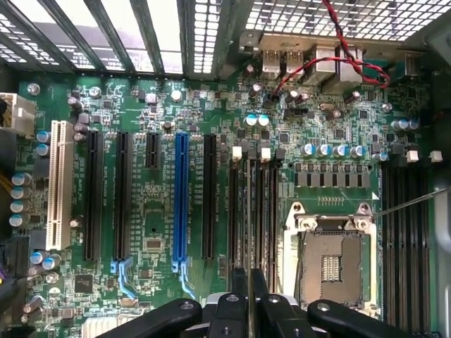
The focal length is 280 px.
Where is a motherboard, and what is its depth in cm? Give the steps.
Position in the image: (170, 184)
Edge pixels: (16, 206), (380, 208)
Size in the image = √((380 − 16)² + (208 − 206)²) = 364 px
Real size ≈ 26.8 cm
Depth = focal length × real size / size in the image = 280 × 26.8 / 364 = 20.6 cm
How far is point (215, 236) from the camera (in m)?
0.206
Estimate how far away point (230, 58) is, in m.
0.206
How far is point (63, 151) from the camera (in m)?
0.183
